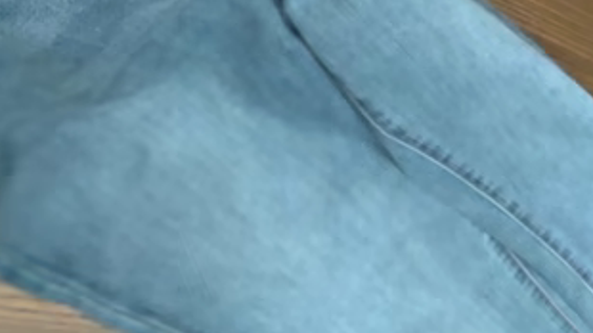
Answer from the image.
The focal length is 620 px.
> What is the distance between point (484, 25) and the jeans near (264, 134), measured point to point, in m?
Roughly 0.163 m in a straight line.
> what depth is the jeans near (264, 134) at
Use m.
Approximately 0.363 m.
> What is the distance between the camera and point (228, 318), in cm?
It's 36.8 cm away.
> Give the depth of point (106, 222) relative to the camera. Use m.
Roughly 0.329 m from the viewpoint.
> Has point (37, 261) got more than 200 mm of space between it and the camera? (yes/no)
yes
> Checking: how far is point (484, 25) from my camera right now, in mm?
Estimated at 401 mm.
